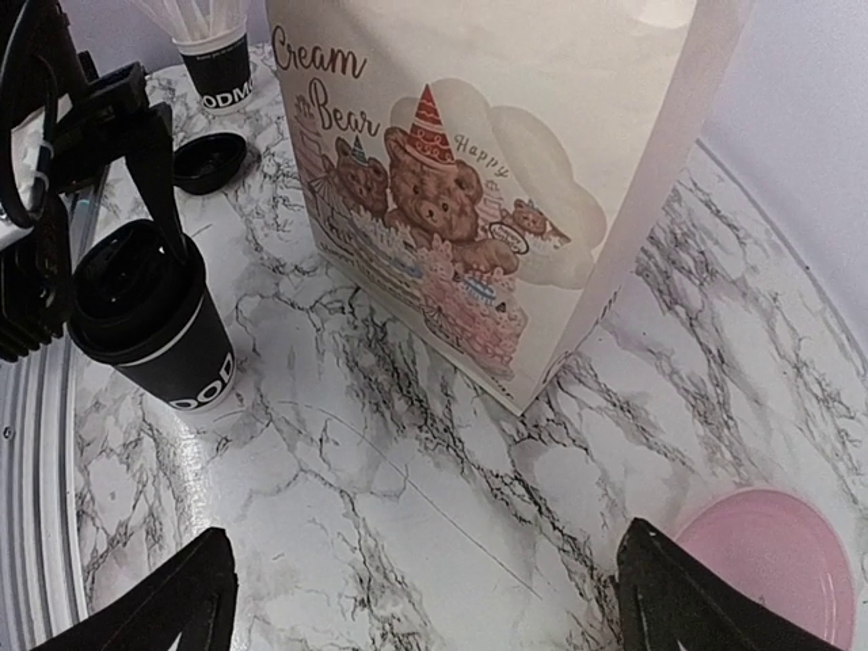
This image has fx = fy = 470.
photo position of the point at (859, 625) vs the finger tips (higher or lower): Lower
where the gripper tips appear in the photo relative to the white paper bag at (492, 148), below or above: Below
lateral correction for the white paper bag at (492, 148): Right
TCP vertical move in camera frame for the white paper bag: Up
